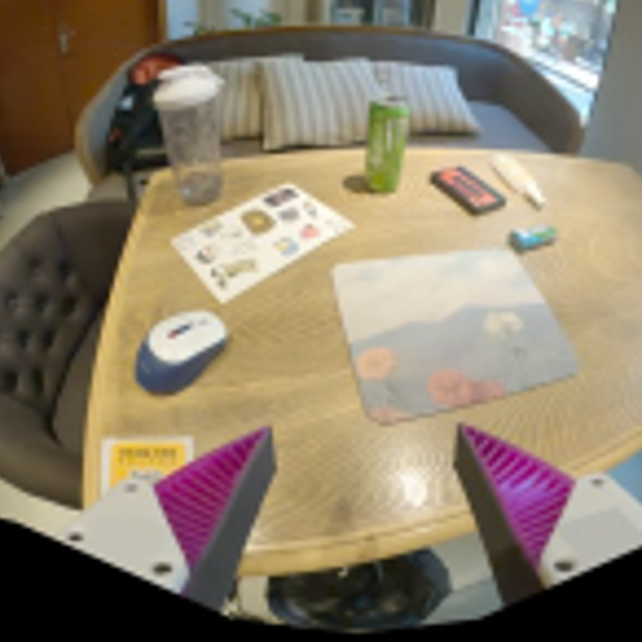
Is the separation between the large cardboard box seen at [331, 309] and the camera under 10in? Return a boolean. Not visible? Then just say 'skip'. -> skip
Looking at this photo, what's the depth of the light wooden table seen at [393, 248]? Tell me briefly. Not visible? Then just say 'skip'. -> The light wooden table seen at [393, 248] has a depth from the camera of 19.6in.
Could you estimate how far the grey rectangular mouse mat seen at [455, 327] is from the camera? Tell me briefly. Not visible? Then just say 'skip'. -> From the lens, the grey rectangular mouse mat seen at [455, 327] is about 16.2in away.
